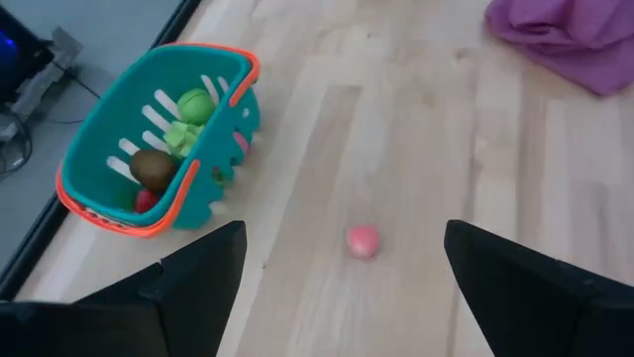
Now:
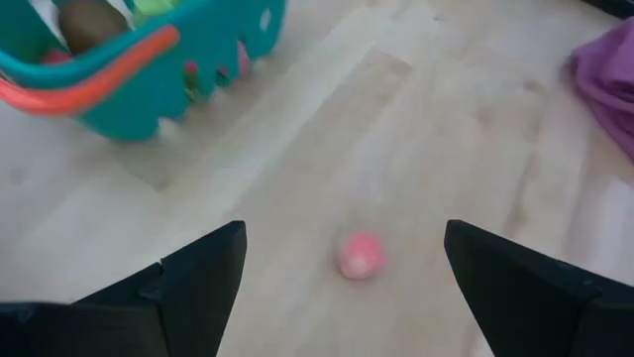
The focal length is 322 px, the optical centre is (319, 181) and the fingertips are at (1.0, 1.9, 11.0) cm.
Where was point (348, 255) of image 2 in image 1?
[353, 244]
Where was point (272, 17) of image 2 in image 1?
[250, 109]
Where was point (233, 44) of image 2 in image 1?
[232, 139]
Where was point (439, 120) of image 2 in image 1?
[394, 118]
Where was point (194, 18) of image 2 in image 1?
[205, 146]
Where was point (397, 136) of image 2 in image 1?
[366, 145]
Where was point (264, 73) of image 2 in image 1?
[261, 142]
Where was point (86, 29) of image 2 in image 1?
[152, 173]
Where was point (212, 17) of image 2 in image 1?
[213, 138]
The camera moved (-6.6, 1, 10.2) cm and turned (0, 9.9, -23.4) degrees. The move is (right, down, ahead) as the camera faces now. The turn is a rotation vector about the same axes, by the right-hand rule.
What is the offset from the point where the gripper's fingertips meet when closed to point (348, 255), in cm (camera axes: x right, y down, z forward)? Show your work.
Same point in image 1: (353, 244)
Lens distortion: small
With the camera's turn undone = (353, 244) rotated by (0, -9.9, 23.4) degrees = (271, 241)
Parallax in x = 271 − 348 = -77 px
Pixels from centre = 271 − 319 = -48 px
Depth = (focal length × move right − pixels from centre × move ahead) ÷ parallax = (322 × (-6.6) − (-48) × 10.2) ÷ (-77) = (-2125.2 − (-489.6)) ÷ (-77) = -1635.6 ÷ (-77) = 21.2 cm
Right of the camera = (x − centre x) × depth ÷ focal length = (348 − 319) × 21.2 ÷ 322 = 1.9 cm
Down from the camera = (y − centre y) × depth ÷ focal length = (255 − 181) × 21.2 ÷ 322 = 4.9 cm
Offset = (right, down, depth) − fingertips = (1.9, 4.9, 21.2) − (1.0, 1.9, 11.0) = (0.9, 3.0, 10.2) cm
Is that point where the fingertips would close? no
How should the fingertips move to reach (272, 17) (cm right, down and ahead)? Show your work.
Same point in image 1: (250, 109)
Lens distortion: small
With the camera's turn undone = (250, 109) rotated by (0, -9.9, 23.4) degrees = (227, 72)
Parallax in y = 72 − 17 = 55 px
Pixels from centre = 72 − 181 = -109 px
Depth = (focal length × move down − pixels from centre × move ahead) ÷ parallax = (322 × 1 − (-109) × 10.2) ÷ 55 = (322 − (-1111.8)) ÷ 55 = 1433.8 ÷ 55 = 26.1 cm
Right of the camera ≈ -3.8 cm
Down from the camera ≈ -13.5 cm
Offset = (right, down, depth) − fingertips = (-3.8, -13.5, 26.1) − (1.0, 1.9, 11.0) = (-4.8, -15.4, 15.1) cm
Is that point where the fingertips would close? no
